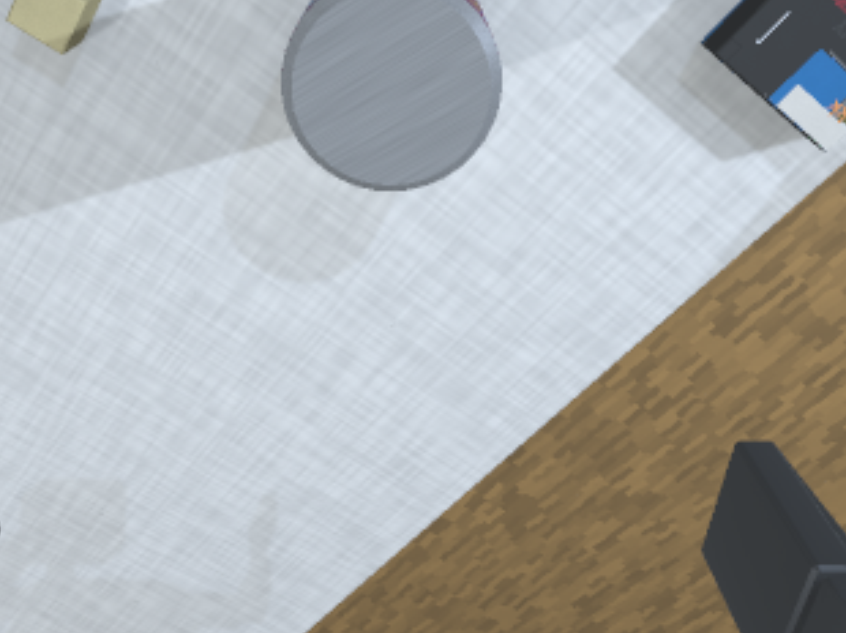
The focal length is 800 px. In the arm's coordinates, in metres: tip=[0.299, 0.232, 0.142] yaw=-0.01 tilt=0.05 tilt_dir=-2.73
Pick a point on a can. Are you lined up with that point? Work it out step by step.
Can: pixel (391, 66)
Spot straight below the gripper: (383, 119)
Gap right in the picture ≈ 0.002 m
Gap up in the picture ≈ 0.018 m
Picture right, in the arm's axes = (cos(yaw), sin(yaw)) = (cos(-0.01), sin(-0.01)) = (1.000, -0.010)
Picture up, in the arm's axes = (-sin(yaw), cos(yaw)) = (0.010, 1.000)
Move = gap right × picture right + gap up × picture up = 0.002 × (1.000, -0.010) + 0.018 × (0.010, 1.000) = (0.002, 0.018) m
New position = tip + move = (0.299, 0.232) + (0.002, 0.018) = (0.301, 0.250) m
Distance to move = √(0.002² + 0.018²) = 0.018 m
Lined up (within 0.02 m)? 0.018 < 0.02, so yes
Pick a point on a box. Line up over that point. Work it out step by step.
Box: pixel (836, 25)
Spot straight below the gripper: (383, 119)
Gap right in the picture ≈ 0.182 m
Gap up in the picture ≈ 0.017 m
Picture right, in the arm's axes = (cos(yaw), sin(yaw)) = (cos(-0.01), sin(-0.01)) = (1.000, -0.010)
Picture up, in the arm's axes = (-sin(yaw), cos(yaw)) = (0.010, 1.000)
Move = gap right × picture right + gap up × picture up = 0.182 × (1.000, -0.010) + 0.017 × (0.010, 1.000) = (0.182, 0.015) m
New position = tip + move = (0.299, 0.232) + (0.182, 0.015) = (0.481, 0.247) m
Distance to move = √(0.182² + 0.015²) = 0.183 m
Lined up before the move (within 0.02 m)? 0.183 ≥ 0.02, so no
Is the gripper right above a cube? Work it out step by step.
Cube: pixel (55, 4)
Spot straight below the gripper: (383, 119)
Gap right in the picture ≈ -0.142 m
Gap up in the picture ≈ 0.019 m
Picture right, in the arm's axes = (cos(yaw), sin(yaw)) = (cos(-0.01), sin(-0.01)) = (1.000, -0.010)
Picture up, in the arm's axes = (-sin(yaw), cos(yaw)) = (0.010, 1.000)
Move = gap right × picture right + gap up × picture up = -0.142 × (1.000, -0.010) + 0.019 × (0.010, 1.000) = (-0.142, 0.020) m
New position = tip + move = (0.299, 0.232) + (-0.142, 0.020) = (0.157, 0.252) m
Distance to move = √((-0.142)² + 0.020²) = 0.143 m
Lined up (within 0.02 m)? 0.143 ≥ 0.02, so no
